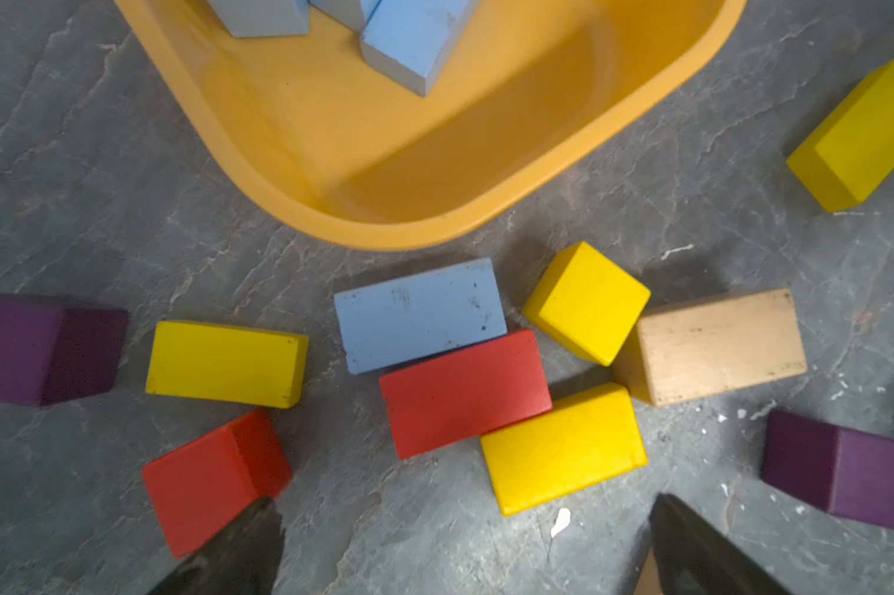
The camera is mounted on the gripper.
In an unmirrored copy of the camera image, which side of the purple block seen at (36, 348) would the light-blue block seen at (426, 314) appear on: right or left? Answer: right
Would a robot be mistaken if it reported that the purple block seen at (36, 348) appears left of the yellow block seen at (568, 449) in the camera image? Answer: no
A lid slides in horizontally and hides the red block seen at (221, 471) only after hiding the yellow block seen at (568, 449). From which side of the image does it enter: left or right? Answer: right
A scan reads the image's pixels row by row starting from the bottom. Which does it reach first, the purple block seen at (36, 348) or the red block seen at (221, 471)? Answer: the red block
For someone facing the lens head-on, which arm, left or right, would have to reach across their body to touch the red block seen at (221, 471)? Answer: left
